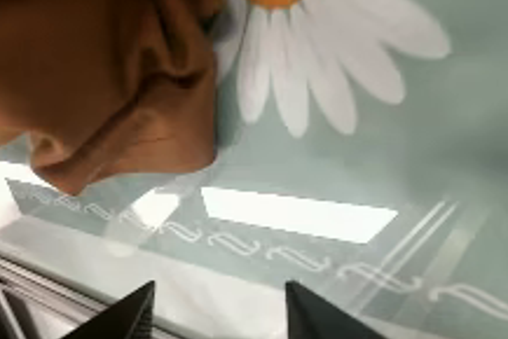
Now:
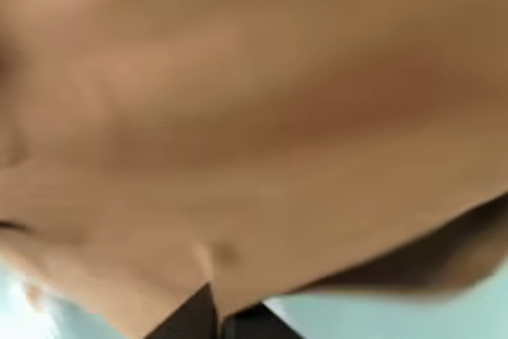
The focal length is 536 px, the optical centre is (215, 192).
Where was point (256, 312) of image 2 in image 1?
on the gripper
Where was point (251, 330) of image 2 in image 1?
on the gripper
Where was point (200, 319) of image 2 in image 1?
on the gripper
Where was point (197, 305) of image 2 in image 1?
on the gripper
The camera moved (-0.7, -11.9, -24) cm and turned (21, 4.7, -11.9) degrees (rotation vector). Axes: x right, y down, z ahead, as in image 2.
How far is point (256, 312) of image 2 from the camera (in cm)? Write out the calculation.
Match in image 1: it moves with the camera, so can't triangulate
Depth by eye ~ 16.3 cm
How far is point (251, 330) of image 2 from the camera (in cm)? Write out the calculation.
Match in image 1: it moves with the camera, so can't triangulate
Depth by eye ~ 15.0 cm
